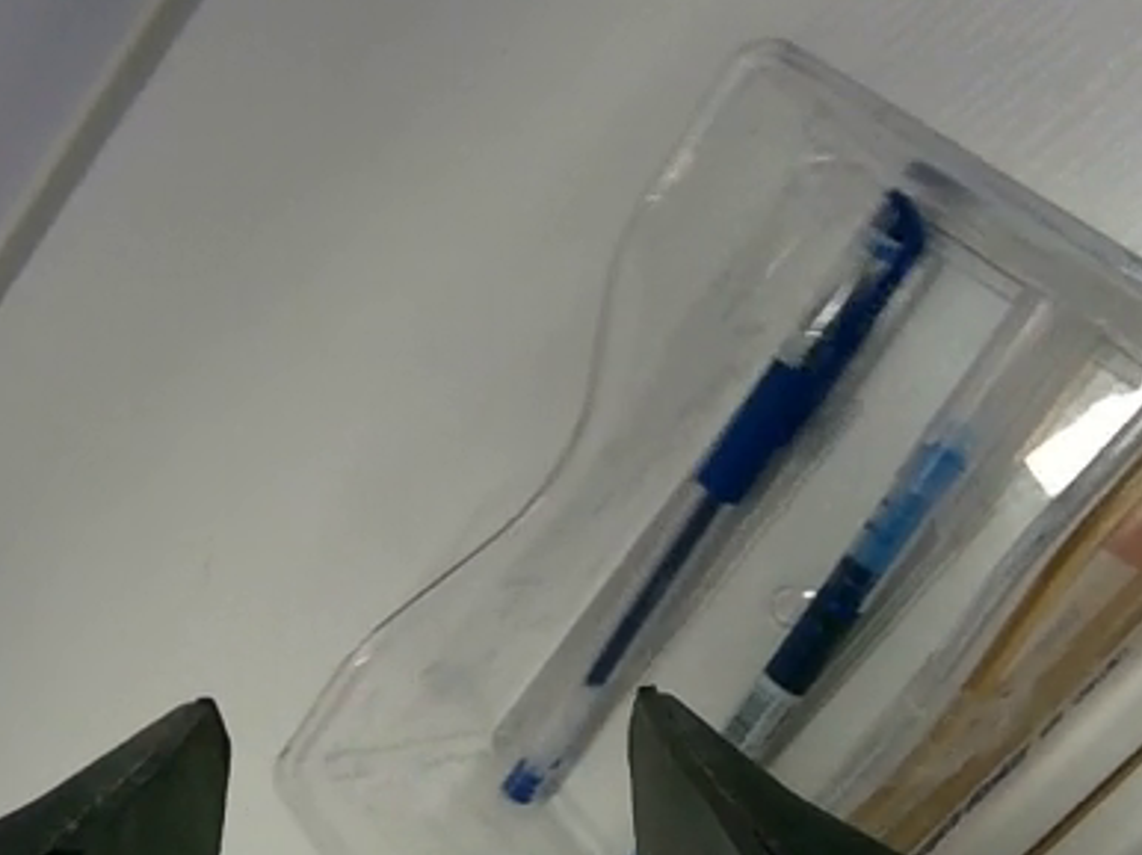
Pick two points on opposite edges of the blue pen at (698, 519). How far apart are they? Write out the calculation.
Real size ≈ 15.2 cm
Endpoints: (508, 793), (916, 208)
Size in the image = √((916 - 508)² + (793 - 208)²) = 713 px
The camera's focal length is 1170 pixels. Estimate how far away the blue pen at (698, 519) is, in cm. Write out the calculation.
Distance from the camera = focal length · real size / size in the image = 1170 · 15.2 / 713 = 24.9 cm
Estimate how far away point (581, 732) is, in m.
0.262
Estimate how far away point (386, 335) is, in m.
0.306
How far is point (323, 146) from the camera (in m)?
0.324
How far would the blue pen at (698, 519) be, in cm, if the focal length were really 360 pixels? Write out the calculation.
Distance from the camera = focal length · real size / size in the image = 360 · 15.2 / 713 = 7.7 cm
